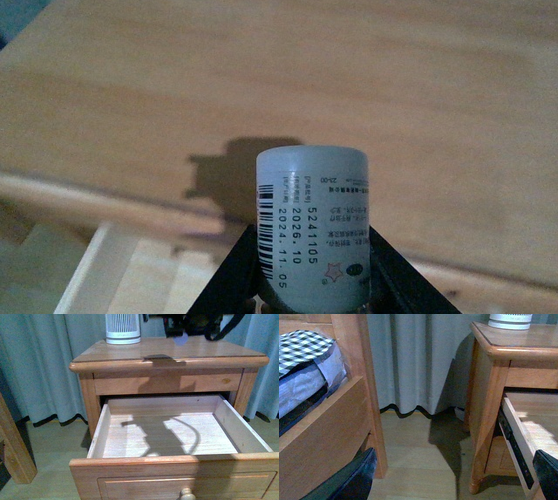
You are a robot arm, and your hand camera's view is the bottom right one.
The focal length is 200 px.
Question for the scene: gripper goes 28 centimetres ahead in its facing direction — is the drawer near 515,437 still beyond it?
Nope.
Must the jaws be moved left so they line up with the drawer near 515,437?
Nope.
